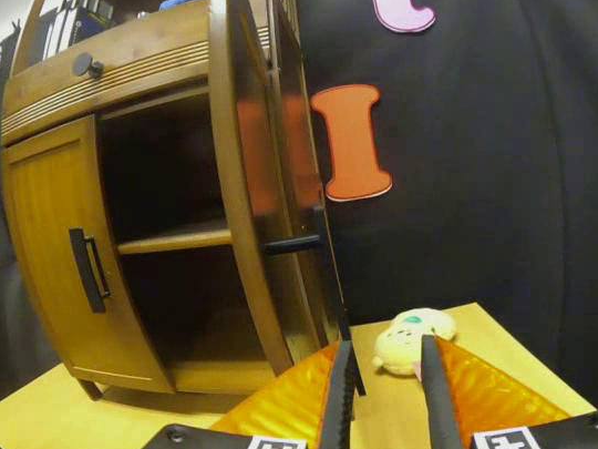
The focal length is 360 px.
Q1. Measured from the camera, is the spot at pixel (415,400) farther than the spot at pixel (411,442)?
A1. Yes.

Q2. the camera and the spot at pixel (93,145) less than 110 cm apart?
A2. Yes.

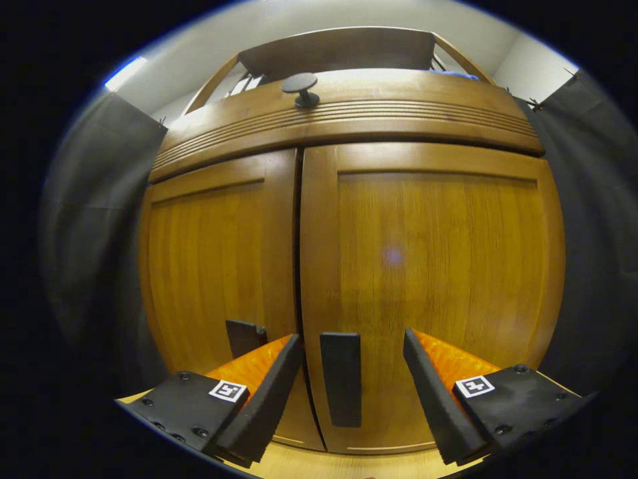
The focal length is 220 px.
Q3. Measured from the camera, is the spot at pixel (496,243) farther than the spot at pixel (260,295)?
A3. No.

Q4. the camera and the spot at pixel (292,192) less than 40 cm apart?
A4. Yes.

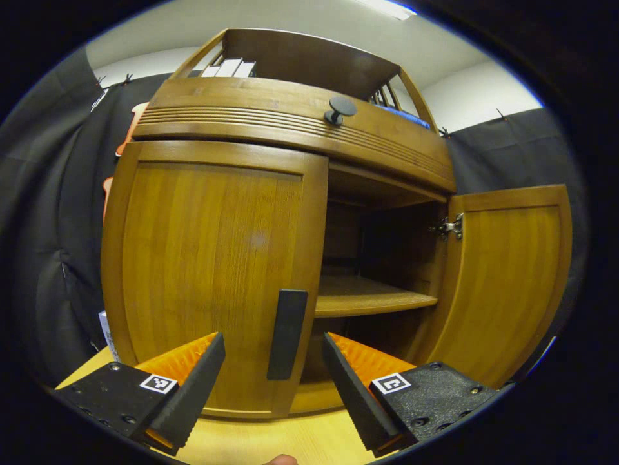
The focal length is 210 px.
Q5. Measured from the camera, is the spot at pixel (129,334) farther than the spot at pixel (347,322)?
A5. No.

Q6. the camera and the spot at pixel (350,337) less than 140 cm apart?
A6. Yes.

